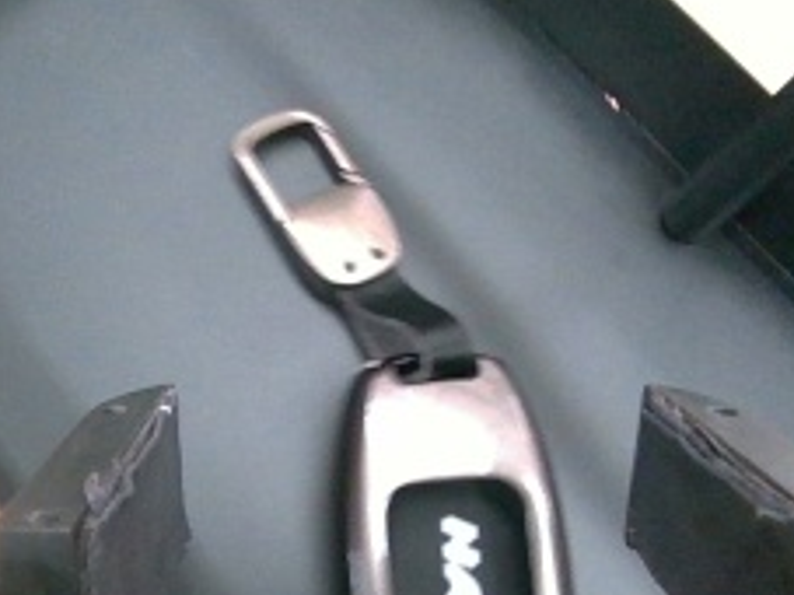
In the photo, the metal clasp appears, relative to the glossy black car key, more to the left.
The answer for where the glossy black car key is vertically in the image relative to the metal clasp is down.
